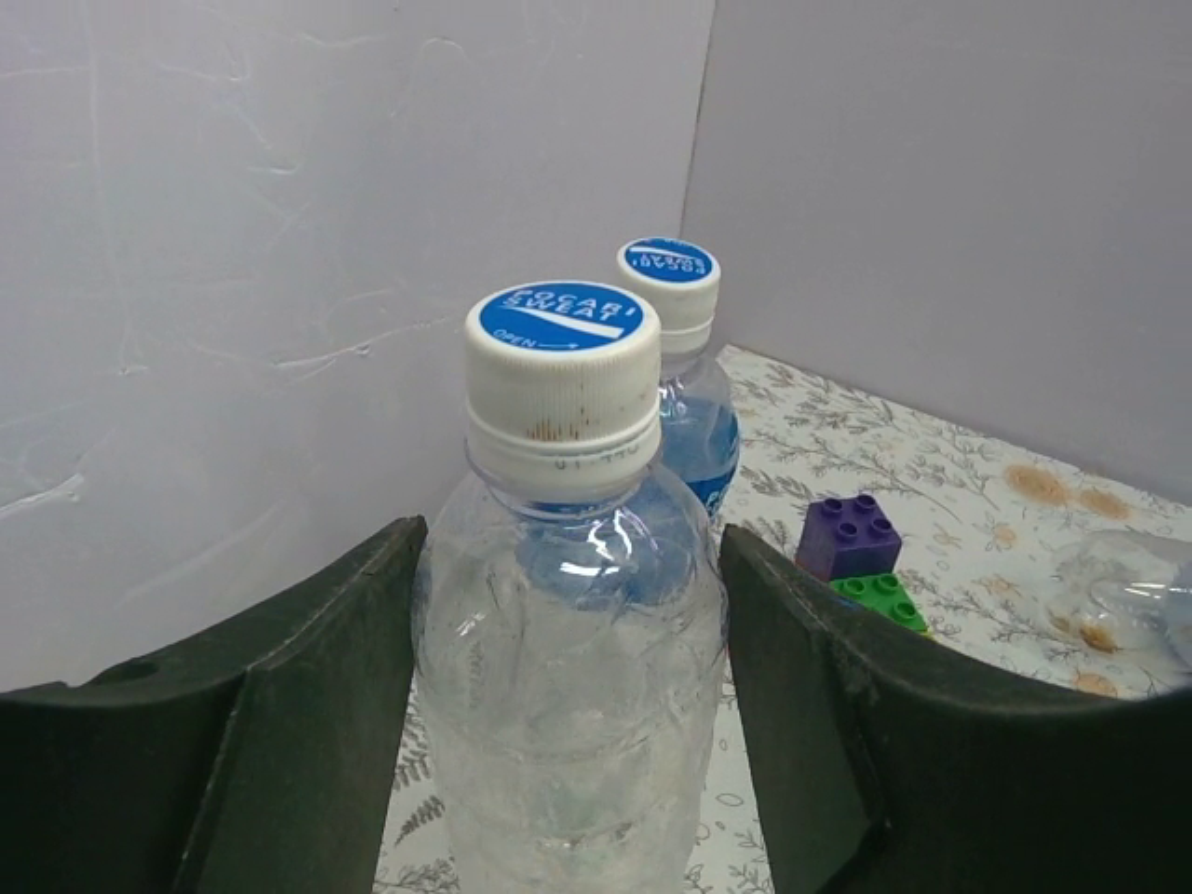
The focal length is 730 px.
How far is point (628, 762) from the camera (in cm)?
13.2
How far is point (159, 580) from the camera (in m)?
0.26
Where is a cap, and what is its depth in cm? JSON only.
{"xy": [565, 362], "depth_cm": 9.9}
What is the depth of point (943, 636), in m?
0.37
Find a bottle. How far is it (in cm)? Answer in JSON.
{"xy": [568, 595], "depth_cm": 11.8}
